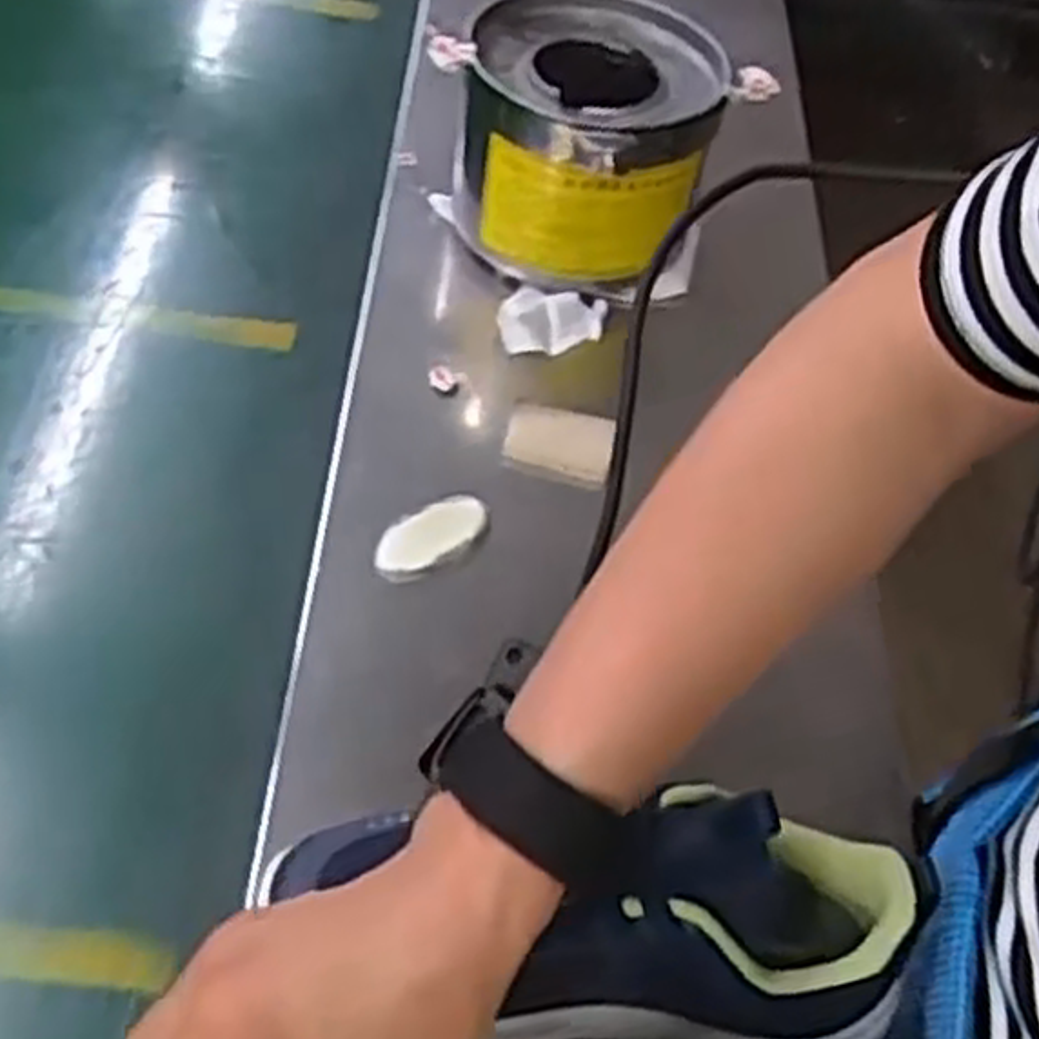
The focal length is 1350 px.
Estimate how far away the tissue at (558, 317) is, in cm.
73.3
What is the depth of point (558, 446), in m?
0.68
